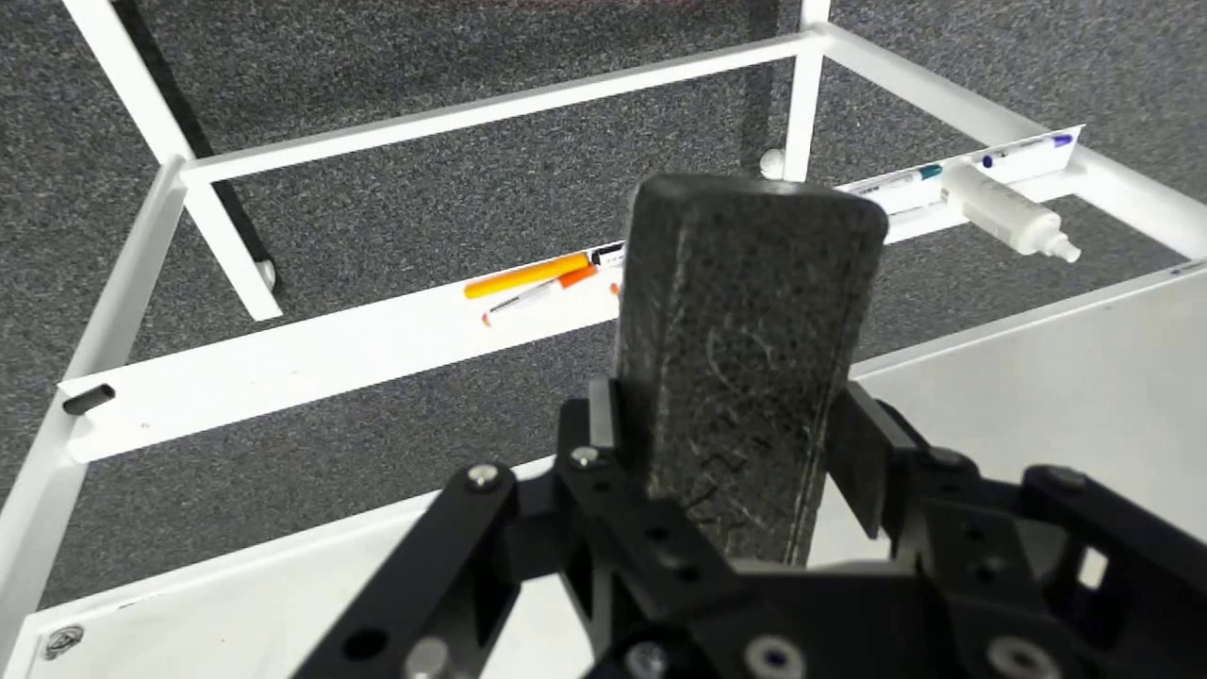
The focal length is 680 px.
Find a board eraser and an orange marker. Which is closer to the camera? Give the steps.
Board eraser: pixel (752, 260), depth ≈ 14.2 cm
Orange marker: pixel (576, 276), depth ≈ 73.9 cm
Comparison: 14.2 < 73.9
Closer: board eraser
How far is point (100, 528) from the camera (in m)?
1.872
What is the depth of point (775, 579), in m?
0.098
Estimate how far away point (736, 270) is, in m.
0.142
